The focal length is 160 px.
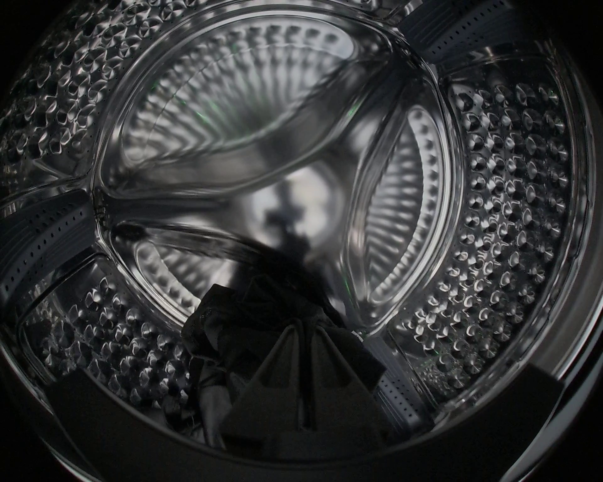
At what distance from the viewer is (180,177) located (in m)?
0.12

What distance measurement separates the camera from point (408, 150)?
0.16 meters

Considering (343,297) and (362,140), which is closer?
(362,140)

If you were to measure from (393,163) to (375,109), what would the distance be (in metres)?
0.06

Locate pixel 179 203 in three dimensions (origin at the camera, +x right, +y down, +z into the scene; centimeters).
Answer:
(-11.2, -3.4, 12.7)

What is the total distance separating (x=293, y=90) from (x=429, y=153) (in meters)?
0.19

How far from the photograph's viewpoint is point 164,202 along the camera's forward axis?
0.12 metres

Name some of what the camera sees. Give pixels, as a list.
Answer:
- steel drum (515, 189)
- dark garment (239, 320)

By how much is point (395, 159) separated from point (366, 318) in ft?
0.75

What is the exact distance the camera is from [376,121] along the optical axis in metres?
0.12

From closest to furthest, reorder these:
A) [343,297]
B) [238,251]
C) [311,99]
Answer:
[311,99] < [238,251] < [343,297]

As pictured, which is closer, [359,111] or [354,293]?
[359,111]

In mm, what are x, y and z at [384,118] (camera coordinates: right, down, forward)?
(82, -121, 126)

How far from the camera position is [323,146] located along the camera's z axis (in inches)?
4.74

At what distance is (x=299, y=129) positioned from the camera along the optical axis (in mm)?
112

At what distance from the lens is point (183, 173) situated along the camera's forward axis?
0.12 meters

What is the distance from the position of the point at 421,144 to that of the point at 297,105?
0.17 m

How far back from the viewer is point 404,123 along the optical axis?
14.2 centimetres
